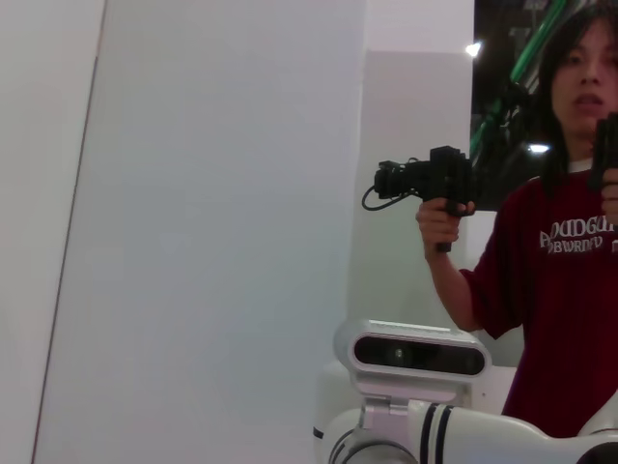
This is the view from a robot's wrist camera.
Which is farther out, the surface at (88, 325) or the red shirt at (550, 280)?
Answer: red shirt at (550, 280)
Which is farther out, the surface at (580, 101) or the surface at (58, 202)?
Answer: surface at (580, 101)
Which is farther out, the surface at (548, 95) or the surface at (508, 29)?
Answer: surface at (508, 29)
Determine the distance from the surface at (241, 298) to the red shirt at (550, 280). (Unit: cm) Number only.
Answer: 54.9
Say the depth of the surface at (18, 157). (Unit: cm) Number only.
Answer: 68.0
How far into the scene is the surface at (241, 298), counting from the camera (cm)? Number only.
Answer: 76.5
